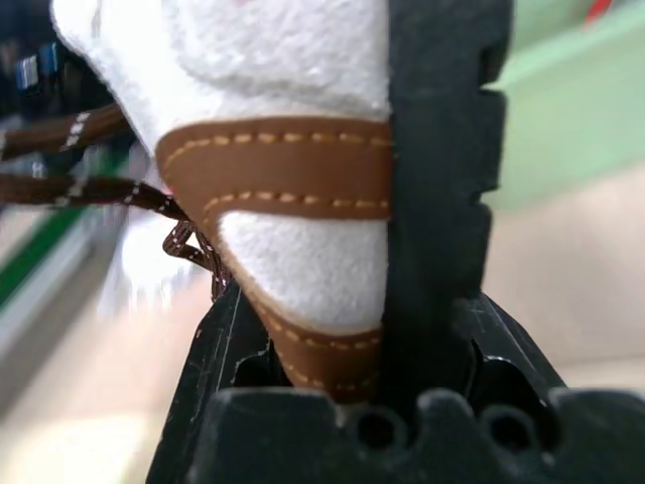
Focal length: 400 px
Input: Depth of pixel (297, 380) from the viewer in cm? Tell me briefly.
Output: Maybe 6.3 cm.
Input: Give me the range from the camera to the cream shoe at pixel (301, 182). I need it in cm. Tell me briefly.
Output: Roughly 5.7 cm from the viewpoint.
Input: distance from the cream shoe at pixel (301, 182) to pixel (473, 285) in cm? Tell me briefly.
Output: It comes to 3.3 cm.
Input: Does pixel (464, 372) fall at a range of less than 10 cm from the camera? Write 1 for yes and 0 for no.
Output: 1
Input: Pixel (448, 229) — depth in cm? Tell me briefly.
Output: It's about 6.2 cm away.
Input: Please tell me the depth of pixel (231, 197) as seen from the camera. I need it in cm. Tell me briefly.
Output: 6.0 cm from the camera.
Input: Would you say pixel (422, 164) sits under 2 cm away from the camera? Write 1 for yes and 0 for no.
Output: 0
